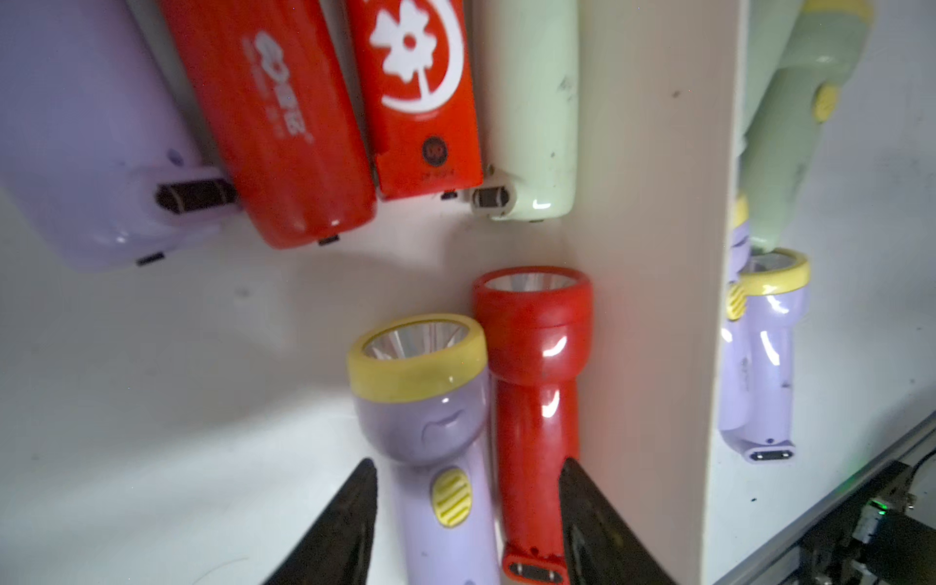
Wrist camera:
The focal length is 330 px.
How much should the end effector move right or left, up or down, and forward or back to get to the red flashlight @ [536, 354]? Round it.
Answer: right: 2 cm / up: 2 cm / forward: 3 cm
Compute the lateral displacement of the lilac flashlight @ [431, 431] from the center of the fingertips. Round it.
Answer: left: 1 cm
For this image, determine the depth of the lilac flashlight @ [431, 431]. Round it.
Answer: roughly 9 cm
In the gripper's frame of reference, is the lilac flashlight @ [431, 431] up or down from the jaws' axis, and how much? Round it.
Answer: up: 1 cm
